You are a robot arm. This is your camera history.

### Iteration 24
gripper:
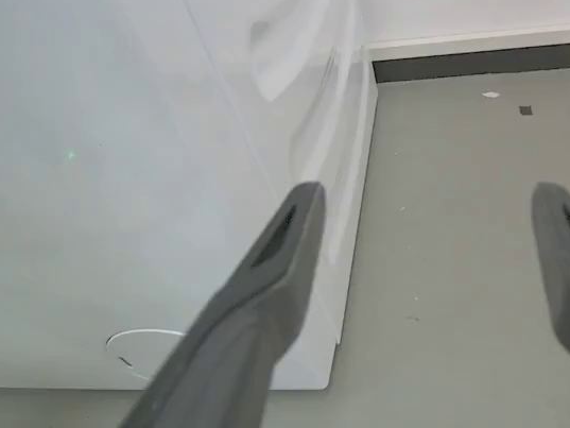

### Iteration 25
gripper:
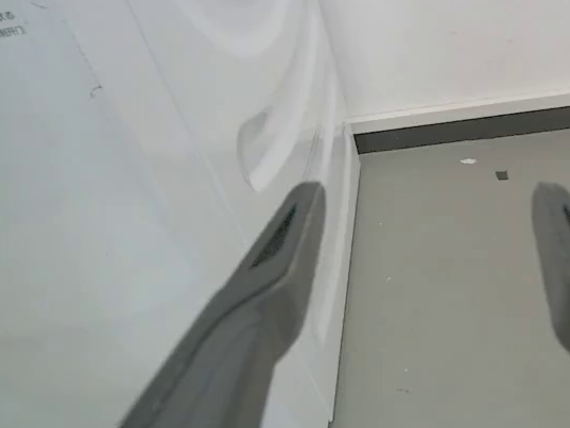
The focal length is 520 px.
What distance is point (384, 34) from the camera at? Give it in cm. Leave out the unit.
72.6
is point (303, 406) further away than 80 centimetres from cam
no
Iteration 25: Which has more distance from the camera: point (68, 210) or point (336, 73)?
point (336, 73)
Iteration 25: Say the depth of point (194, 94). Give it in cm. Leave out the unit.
32.9
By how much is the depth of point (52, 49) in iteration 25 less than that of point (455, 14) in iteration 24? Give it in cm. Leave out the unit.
46.1
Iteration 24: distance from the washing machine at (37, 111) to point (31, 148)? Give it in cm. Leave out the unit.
2.9
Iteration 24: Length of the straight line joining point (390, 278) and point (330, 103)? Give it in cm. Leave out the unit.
20.1
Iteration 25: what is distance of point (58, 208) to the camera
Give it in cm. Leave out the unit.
30.3
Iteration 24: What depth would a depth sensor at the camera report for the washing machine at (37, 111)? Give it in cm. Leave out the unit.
28.1
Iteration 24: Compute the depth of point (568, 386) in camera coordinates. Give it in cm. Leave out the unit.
43.5
